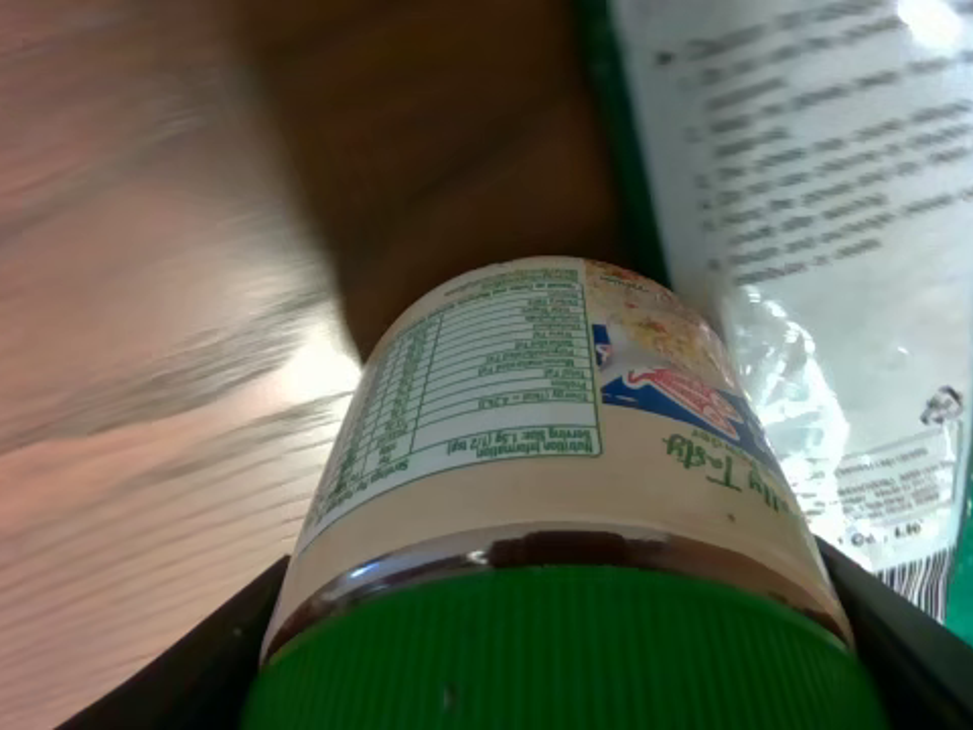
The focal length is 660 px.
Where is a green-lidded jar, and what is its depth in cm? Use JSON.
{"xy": [556, 576], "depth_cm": 5.5}
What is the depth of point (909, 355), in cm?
12.4
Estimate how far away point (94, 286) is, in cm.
10.5
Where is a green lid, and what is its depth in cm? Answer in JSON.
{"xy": [574, 647], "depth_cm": 5.1}
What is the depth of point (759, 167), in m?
0.104
